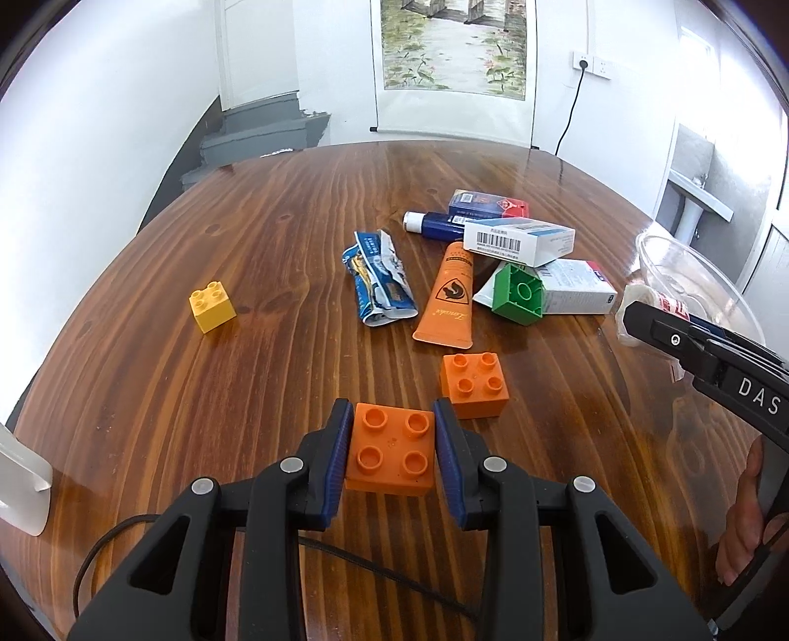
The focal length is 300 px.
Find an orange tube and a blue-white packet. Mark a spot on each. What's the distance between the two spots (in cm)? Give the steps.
Orange tube: at (445, 323), depth ≈ 19.1 cm
Blue-white packet: at (384, 297), depth ≈ 19.2 cm
Difference in the image plane ≈ 4.2 cm
Depth difference = 19.2 − 19.1 = 0.1 cm
Straight-line distance = √(difference in the image plane² + depth difference²) = √(4.2² + 0.1²) = 4.2 cm
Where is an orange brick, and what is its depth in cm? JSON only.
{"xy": [393, 442], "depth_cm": 10.2}
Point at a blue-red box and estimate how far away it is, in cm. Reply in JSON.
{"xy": [464, 201], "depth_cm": 31.6}
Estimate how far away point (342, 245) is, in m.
0.28
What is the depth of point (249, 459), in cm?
13.9
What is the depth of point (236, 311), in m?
0.22
